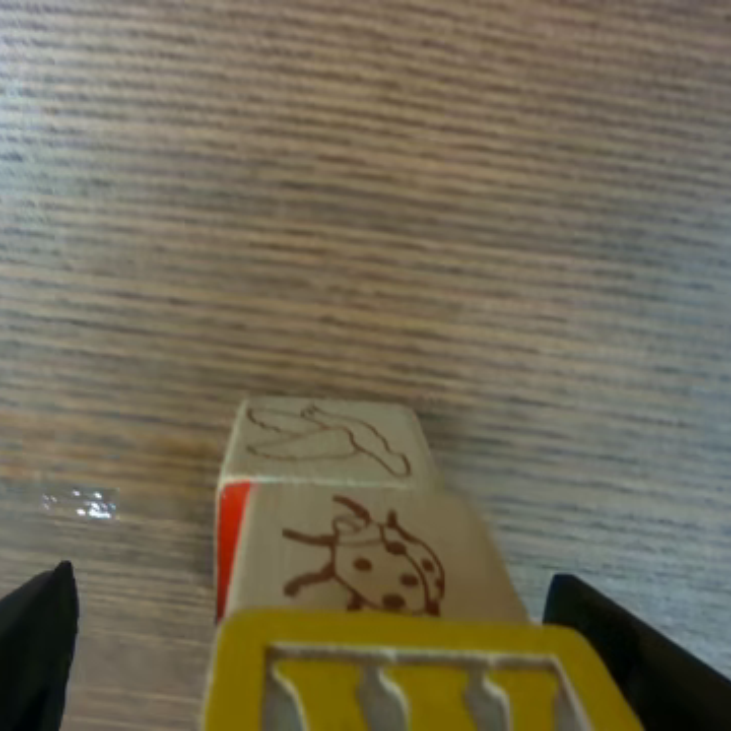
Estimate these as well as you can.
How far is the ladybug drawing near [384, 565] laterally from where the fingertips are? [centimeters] Something like 0.9 cm to the right.
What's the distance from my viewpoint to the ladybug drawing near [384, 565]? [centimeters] Looks like 7.2 cm.
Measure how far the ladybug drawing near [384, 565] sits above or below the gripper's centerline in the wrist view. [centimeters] Target offset 2.1 cm up.
